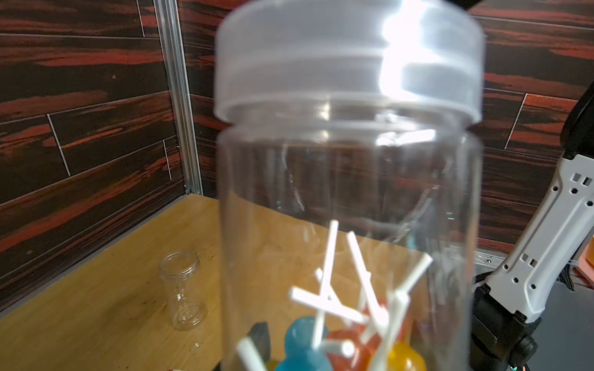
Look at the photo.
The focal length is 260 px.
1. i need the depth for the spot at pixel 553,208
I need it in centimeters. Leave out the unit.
26.4
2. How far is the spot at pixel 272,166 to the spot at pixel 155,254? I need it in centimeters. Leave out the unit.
62.6
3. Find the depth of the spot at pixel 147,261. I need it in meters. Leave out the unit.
0.584
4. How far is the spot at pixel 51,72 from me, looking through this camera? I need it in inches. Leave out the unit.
20.0
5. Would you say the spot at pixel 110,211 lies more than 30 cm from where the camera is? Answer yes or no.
yes
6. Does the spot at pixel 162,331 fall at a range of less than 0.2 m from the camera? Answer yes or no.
no
